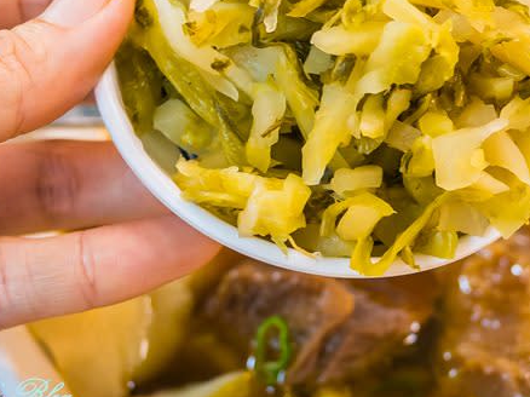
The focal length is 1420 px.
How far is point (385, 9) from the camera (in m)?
0.21
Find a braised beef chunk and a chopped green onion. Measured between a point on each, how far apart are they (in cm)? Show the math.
Braised beef chunk: at (323, 317), depth ≈ 28.1 cm
Chopped green onion: at (264, 346), depth ≈ 28.2 cm
Difference across the image ≈ 1.3 cm
Depth difference = 28.2 - 28.1 = 0.1 cm
Straight-line distance = sqrt(difference across the image^2 + depth difference^2) = sqrt(1.3^2 + 0.1^2) = 1.3 cm
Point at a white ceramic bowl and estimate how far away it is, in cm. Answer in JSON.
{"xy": [161, 179], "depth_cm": 22.5}
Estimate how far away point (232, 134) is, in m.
0.23
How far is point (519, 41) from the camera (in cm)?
21.8
